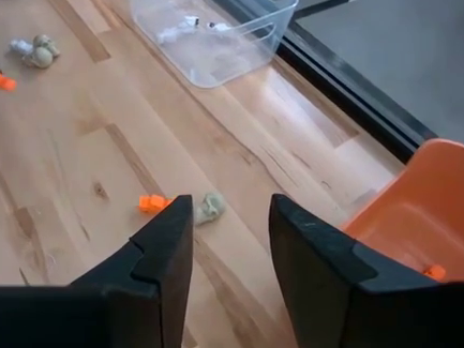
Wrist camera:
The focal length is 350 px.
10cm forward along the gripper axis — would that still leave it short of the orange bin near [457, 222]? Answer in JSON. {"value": true}
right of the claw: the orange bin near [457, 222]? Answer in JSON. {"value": true}
